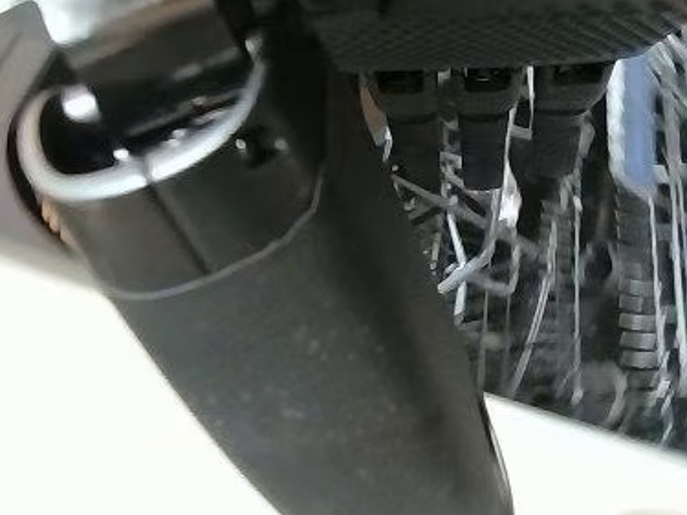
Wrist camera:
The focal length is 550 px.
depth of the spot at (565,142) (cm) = 15
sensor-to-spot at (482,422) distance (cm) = 9
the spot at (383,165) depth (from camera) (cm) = 7
